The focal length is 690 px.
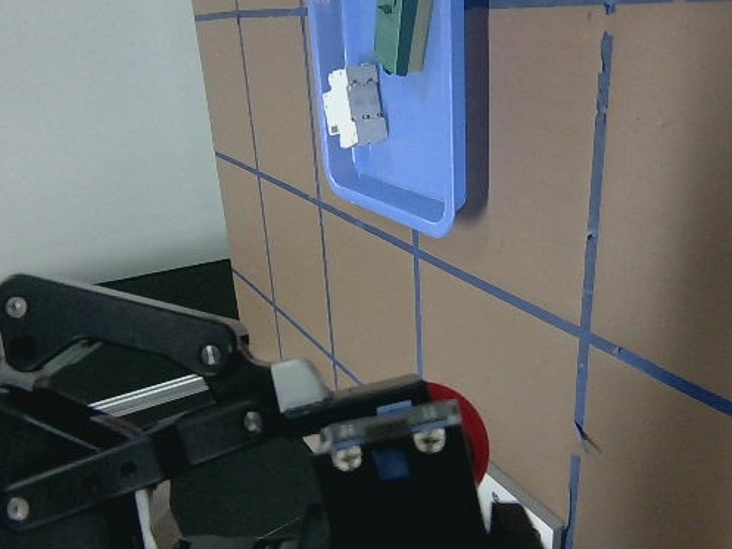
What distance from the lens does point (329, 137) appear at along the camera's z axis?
0.790 meters

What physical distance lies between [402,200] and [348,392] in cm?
52.9

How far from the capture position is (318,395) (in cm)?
17.3

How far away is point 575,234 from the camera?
20.02 inches

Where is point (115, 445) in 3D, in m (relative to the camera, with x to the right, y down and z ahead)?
(-0.061, 0.042, 0.166)

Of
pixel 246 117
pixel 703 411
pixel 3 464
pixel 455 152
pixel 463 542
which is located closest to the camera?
pixel 463 542

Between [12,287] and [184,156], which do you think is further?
[184,156]

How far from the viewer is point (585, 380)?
0.534 m

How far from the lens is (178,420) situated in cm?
16.6

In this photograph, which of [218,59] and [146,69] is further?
[146,69]

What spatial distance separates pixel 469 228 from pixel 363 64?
0.214 m

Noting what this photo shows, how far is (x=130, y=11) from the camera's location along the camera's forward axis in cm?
173.2

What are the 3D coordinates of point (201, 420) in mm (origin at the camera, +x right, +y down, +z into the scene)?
(-40, 36, 166)

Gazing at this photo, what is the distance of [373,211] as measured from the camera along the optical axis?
2.595 feet

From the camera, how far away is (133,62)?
5.817 feet

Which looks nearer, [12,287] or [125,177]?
[12,287]

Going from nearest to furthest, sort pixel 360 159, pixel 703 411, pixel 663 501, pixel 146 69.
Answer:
pixel 703 411, pixel 663 501, pixel 360 159, pixel 146 69

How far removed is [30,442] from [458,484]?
0.346 feet

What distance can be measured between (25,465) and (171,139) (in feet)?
5.934

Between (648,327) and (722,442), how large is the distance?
0.281 ft

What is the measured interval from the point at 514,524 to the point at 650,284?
354 mm

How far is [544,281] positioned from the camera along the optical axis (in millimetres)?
551

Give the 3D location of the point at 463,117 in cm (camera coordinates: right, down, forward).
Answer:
(8.0, -13.0, 57.1)
